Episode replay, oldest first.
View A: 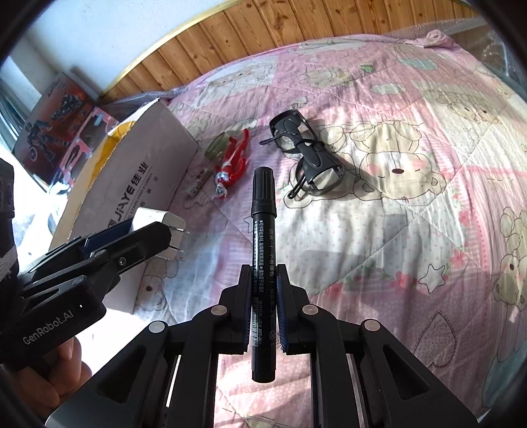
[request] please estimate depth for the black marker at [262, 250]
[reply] Around 113 mm.
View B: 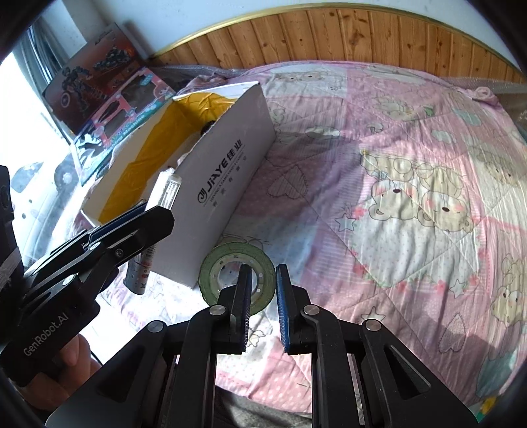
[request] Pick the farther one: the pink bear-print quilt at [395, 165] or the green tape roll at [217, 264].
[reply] The pink bear-print quilt.
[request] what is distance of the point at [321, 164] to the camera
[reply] Around 301 mm.
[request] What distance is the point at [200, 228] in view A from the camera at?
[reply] Around 243 mm.
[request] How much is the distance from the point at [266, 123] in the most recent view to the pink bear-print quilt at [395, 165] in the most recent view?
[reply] Around 221 mm.
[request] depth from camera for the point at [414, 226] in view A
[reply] Around 145 mm.
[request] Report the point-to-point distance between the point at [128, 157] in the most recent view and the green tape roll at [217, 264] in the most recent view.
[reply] Around 338 mm.
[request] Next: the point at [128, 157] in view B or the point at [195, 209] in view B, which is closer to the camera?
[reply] The point at [195, 209] in view B.
